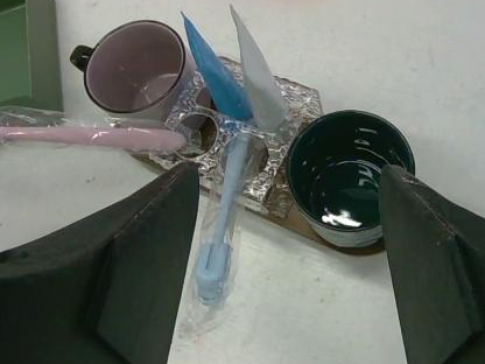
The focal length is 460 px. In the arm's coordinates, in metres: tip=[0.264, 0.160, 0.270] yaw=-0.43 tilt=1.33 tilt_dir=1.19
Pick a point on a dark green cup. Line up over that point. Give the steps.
Dark green cup: at (338, 155)
Where the gripper would land: (343, 279)
Offset right in the image ≈ 0.003 m
Offset up in the image ≈ 0.089 m
Image right, in the arm's axes = (cos(yaw), sin(yaw)) = (cos(-0.43), sin(-0.43)) = (0.909, -0.417)
Image up, in the arm's axes = (-sin(yaw), cos(yaw)) = (0.417, 0.909)
Move = offset right · image right + offset up · image up = 0.003 · (0.909, -0.417) + 0.089 · (0.417, 0.909) = (0.040, 0.080) m
Target = tip + move = (0.264, 0.160) + (0.040, 0.080) = (0.304, 0.240) m
Distance to move = √(0.040² + 0.080²) = 0.089 m
Lined up to begin with (within 0.02 m)? 0.089 ≥ 0.02, so no
